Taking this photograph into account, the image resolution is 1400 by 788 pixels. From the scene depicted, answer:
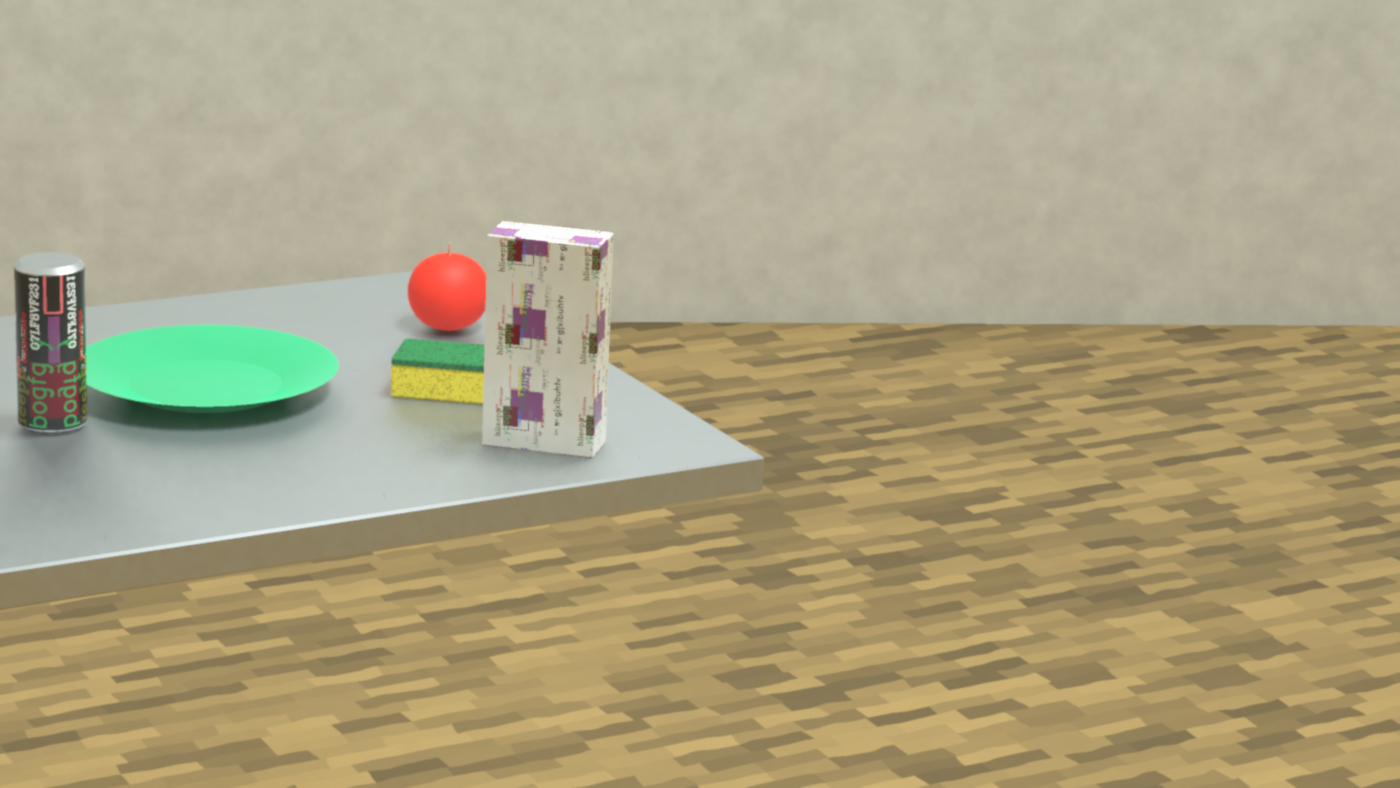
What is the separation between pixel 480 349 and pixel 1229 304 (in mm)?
2982

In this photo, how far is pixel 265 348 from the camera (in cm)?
265.5

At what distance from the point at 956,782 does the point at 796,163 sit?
70.20 inches

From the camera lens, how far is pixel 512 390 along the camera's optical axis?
2.467 meters

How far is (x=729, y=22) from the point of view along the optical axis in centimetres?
512.3

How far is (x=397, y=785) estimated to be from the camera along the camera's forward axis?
3561mm

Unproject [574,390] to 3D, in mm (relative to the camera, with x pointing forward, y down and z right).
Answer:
(2456, -3, -97)

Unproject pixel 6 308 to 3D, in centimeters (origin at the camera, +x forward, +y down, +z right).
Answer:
(512.2, -13.7, -111.4)

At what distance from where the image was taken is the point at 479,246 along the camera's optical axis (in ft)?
17.024

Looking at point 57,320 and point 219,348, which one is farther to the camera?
point 219,348

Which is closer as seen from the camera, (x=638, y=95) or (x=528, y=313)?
(x=528, y=313)

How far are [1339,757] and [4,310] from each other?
93.97 inches

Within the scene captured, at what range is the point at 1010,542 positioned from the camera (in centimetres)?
437.1

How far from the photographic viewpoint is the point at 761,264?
526.0 centimetres

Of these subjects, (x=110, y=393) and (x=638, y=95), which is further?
(x=638, y=95)

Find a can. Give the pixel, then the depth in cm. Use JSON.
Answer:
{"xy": [50, 343], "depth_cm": 243.7}

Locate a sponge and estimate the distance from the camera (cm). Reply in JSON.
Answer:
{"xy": [438, 371], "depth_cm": 257.5}

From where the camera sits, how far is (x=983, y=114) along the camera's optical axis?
17.146 ft

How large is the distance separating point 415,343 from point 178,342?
20.6 centimetres
